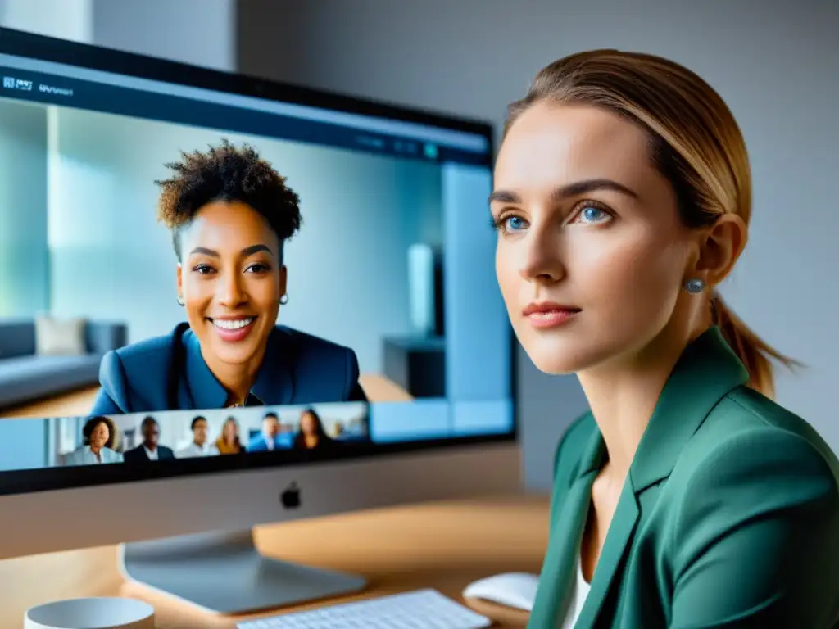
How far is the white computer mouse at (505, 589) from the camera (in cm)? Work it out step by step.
Opposite edges: (463, 590), (533, 605)
Actual span ≈ 7.1 cm
Apparent span = √((533 − 463)² + (605 − 590)²) = 72 px
Focal length ≈ 850 px
Distance = focal length × actual span ÷ apparent span = 850 × 7.1 ÷ 72 = 83.8 cm
